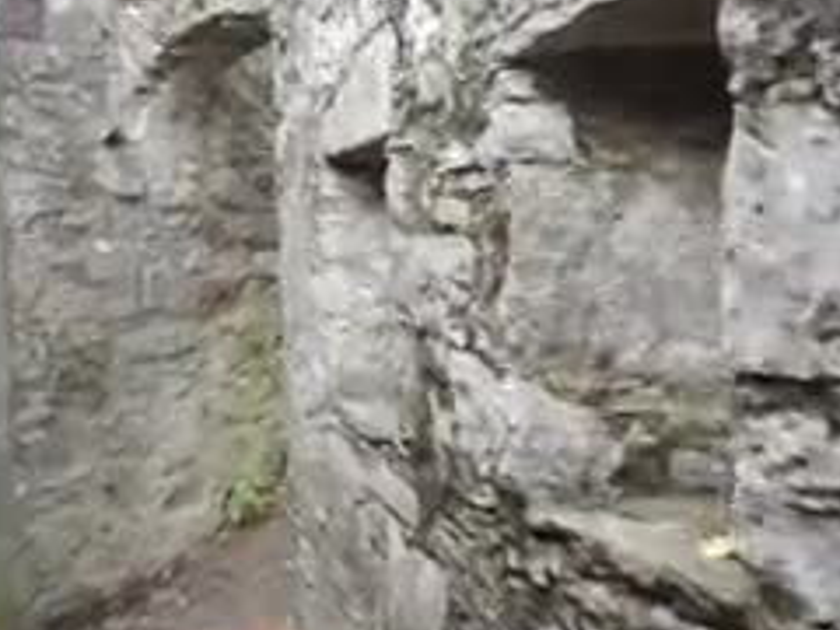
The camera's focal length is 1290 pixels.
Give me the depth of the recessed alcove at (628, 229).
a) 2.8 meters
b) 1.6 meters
b)

